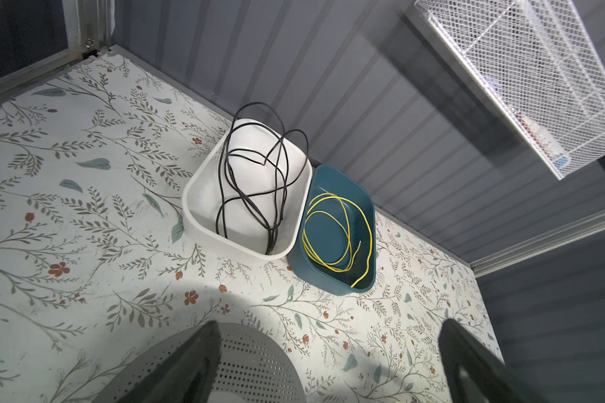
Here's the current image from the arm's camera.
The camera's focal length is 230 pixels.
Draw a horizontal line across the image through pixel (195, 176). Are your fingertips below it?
yes
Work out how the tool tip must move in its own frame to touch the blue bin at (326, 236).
left by 0.1 inches, then down by 7.7 inches, then forward by 13.6 inches
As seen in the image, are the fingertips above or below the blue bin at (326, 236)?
below
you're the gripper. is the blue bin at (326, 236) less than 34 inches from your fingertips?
yes
